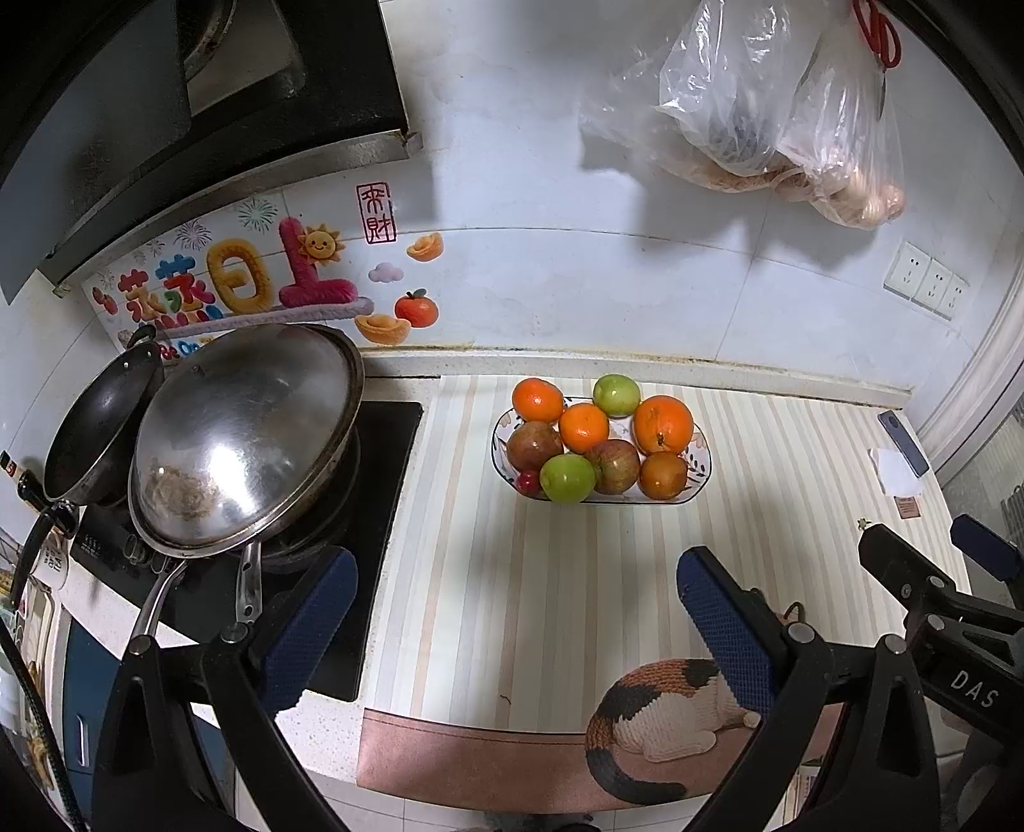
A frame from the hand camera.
Query: Which way would a fan aimed from the domed steel lid at the green apple push the air, right or left as seen by the camera?
Result: Right.
Query: If this image were projected onto a thin screen and watched from behind the screen, would the domed steel lid appear to the right or left of the big orange at (663, 424)?
Result: Right.
Query: Suppose a lens blur is added that grows stronger with distance from the camera. Which of the domed steel lid or the green apple would be less blurred?
Result: The domed steel lid.
